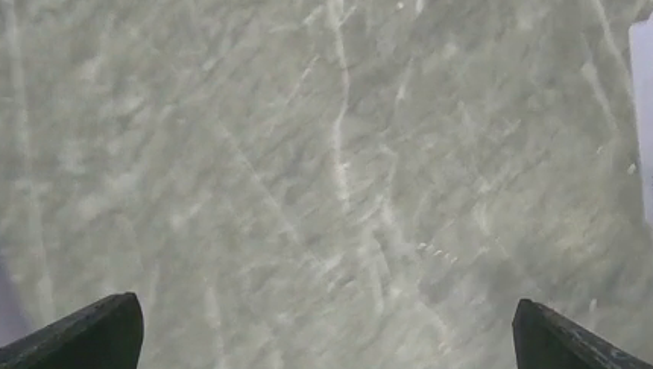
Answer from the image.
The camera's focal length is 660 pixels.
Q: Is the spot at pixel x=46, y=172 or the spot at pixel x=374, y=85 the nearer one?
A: The spot at pixel x=374, y=85
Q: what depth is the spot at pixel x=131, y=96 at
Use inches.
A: About 15.9 inches
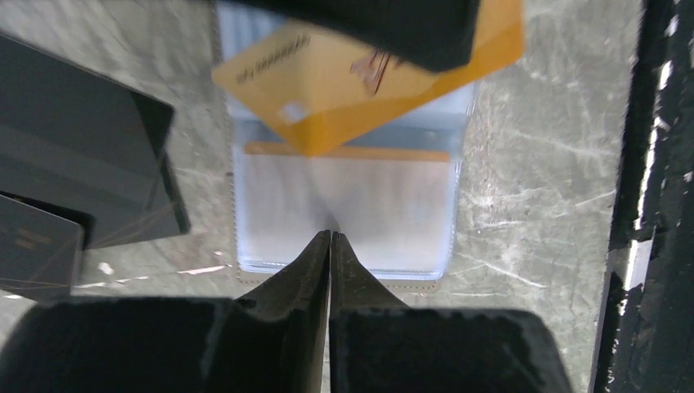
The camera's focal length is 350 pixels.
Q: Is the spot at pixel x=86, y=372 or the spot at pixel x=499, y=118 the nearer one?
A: The spot at pixel x=86, y=372
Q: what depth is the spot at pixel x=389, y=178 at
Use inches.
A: About 6.0 inches
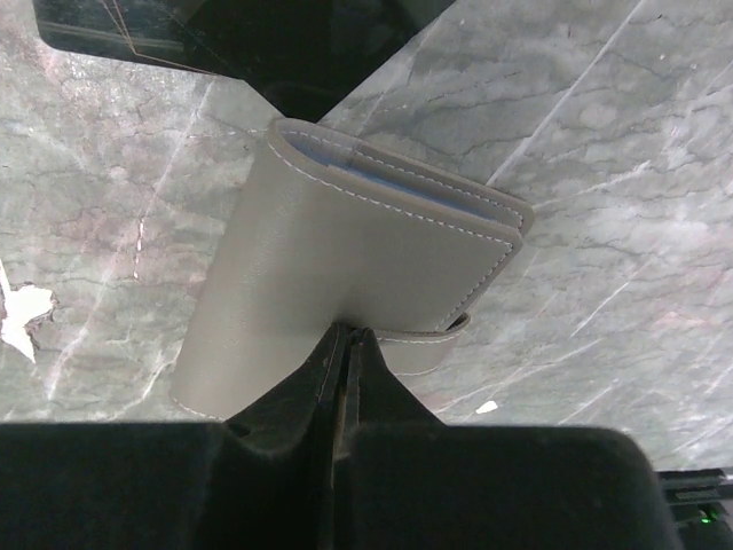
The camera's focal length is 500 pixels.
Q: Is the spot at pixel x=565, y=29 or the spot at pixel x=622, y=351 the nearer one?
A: The spot at pixel x=565, y=29
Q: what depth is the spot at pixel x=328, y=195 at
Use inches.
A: About 4.5 inches
